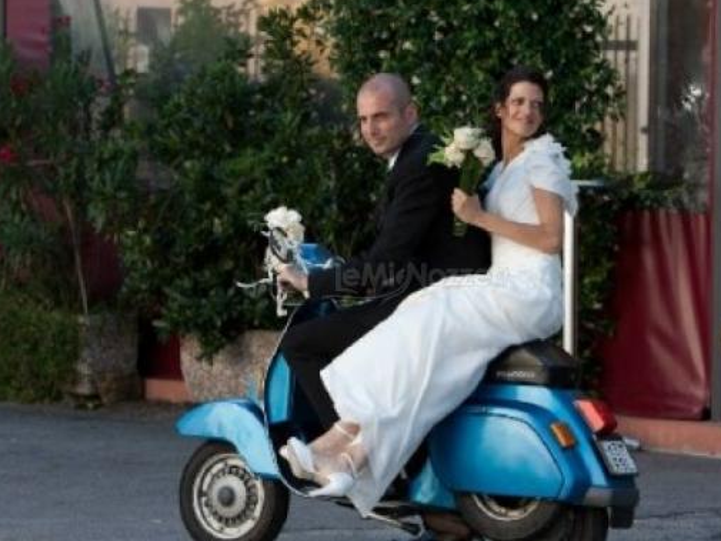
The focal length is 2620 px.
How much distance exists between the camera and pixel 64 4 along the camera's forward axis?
54.6 ft

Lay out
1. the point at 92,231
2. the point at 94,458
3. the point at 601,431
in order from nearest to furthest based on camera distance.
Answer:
the point at 601,431 → the point at 94,458 → the point at 92,231

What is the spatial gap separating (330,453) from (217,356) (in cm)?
573

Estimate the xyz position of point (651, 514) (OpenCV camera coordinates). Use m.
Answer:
(1.26, 1.06, 11.32)

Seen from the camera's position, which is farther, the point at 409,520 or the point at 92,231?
the point at 92,231

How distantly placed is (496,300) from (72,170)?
641 centimetres

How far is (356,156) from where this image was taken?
572 inches

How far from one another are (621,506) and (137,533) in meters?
2.35

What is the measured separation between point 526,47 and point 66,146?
10.2ft

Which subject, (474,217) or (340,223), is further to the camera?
(340,223)

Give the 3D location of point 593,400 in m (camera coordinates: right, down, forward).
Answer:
(0.82, 0.46, 9.20)

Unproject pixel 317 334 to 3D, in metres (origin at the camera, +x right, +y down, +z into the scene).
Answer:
(-0.15, 0.23, 9.36)

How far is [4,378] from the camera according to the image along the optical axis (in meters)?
15.6

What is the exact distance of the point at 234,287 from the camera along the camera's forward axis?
582 inches

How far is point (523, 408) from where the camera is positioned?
9.12 meters

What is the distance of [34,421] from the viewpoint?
47.9 ft

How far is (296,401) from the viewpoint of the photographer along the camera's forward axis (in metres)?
9.55

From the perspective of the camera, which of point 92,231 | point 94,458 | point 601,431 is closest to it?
point 601,431

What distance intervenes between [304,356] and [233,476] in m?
0.59

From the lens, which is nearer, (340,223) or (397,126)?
(397,126)

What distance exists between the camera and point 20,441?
13.7 metres

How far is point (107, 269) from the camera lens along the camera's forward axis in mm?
15918

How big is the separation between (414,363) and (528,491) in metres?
0.61
